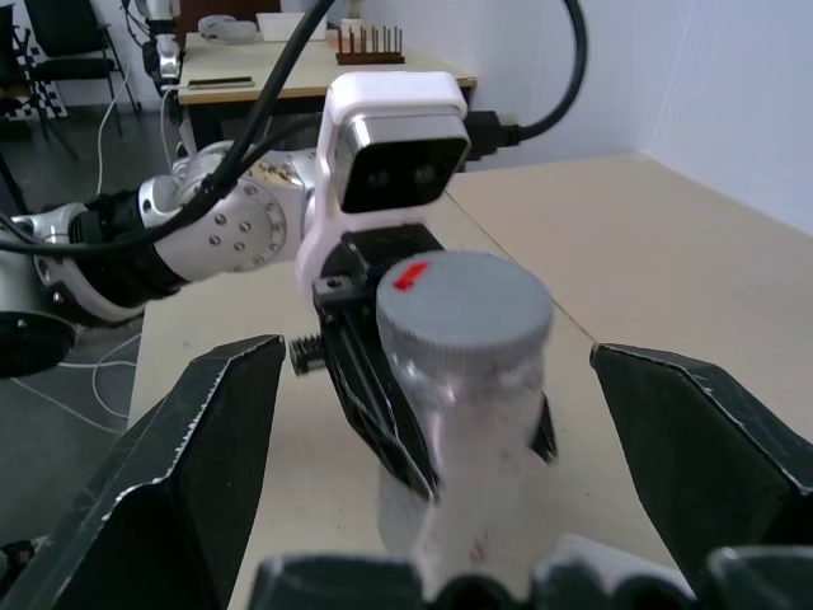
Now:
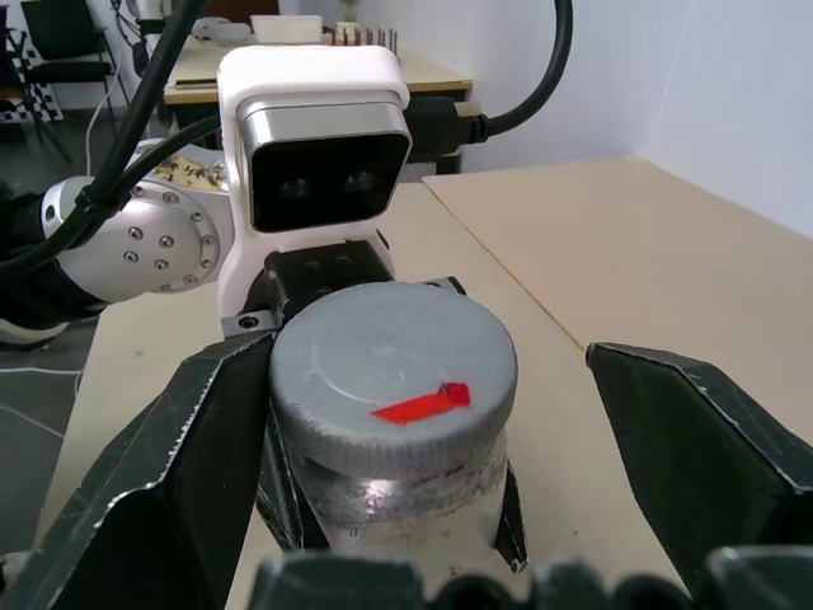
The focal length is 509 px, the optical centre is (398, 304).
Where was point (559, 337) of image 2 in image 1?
[571, 326]
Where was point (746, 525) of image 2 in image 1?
on the gripper
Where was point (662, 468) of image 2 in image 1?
on the gripper
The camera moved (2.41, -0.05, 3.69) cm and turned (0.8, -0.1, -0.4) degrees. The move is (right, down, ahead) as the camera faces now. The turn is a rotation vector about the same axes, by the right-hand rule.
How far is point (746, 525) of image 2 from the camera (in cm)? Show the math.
Match in image 1: it moves with the camera, so can't triangulate
Estimated depth ≈ 6.3 cm
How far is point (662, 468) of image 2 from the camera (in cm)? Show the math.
Match in image 1: it moves with the camera, so can't triangulate
Estimated depth ≈ 7.8 cm
